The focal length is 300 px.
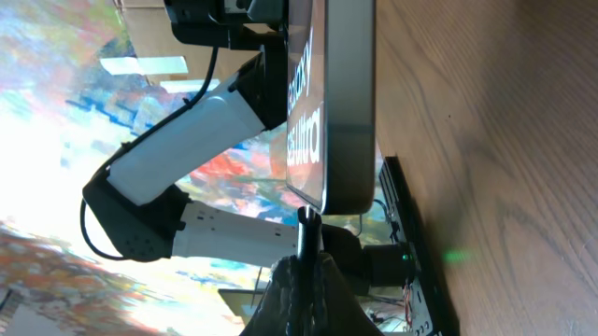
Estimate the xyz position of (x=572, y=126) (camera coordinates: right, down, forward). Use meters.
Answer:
(0.199, -0.029, 0.216)

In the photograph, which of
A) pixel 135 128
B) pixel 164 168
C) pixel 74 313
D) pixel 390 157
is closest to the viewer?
pixel 164 168

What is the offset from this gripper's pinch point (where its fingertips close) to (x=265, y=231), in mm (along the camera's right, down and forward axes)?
(-41, 52, 315)

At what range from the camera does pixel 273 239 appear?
406 mm

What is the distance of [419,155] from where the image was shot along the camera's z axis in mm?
472

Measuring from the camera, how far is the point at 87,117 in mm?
999

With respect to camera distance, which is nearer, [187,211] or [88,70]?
[187,211]

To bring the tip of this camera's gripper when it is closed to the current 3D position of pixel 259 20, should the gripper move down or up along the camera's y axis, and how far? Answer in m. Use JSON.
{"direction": "up", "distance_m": 0.116}

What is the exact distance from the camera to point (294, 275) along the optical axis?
3.19 inches

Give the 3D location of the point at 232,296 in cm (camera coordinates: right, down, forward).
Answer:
(-35.5, 72.2, 167.8)

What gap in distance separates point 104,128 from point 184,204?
0.849 metres

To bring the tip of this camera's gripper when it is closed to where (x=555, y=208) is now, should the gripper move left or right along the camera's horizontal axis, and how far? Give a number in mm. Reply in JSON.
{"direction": "right", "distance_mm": 200}

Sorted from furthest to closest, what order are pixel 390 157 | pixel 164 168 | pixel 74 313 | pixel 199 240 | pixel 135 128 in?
1. pixel 74 313
2. pixel 135 128
3. pixel 390 157
4. pixel 199 240
5. pixel 164 168

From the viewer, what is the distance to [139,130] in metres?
1.035

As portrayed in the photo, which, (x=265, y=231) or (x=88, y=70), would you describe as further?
(x=88, y=70)

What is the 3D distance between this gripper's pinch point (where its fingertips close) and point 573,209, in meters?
0.234

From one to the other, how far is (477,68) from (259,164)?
2.979 feet

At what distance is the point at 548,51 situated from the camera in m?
0.234

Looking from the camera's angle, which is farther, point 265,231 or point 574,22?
point 265,231

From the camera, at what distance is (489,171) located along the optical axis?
12.08 inches

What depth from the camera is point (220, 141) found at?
0.304 m

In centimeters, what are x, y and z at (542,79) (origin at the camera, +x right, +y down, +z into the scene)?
(19.7, -7.0, 24.0)

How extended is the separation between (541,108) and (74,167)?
1436mm

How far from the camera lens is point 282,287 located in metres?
0.072

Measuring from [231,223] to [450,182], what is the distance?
286mm

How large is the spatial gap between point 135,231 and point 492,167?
1.274ft

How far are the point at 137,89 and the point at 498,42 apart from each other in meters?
0.926
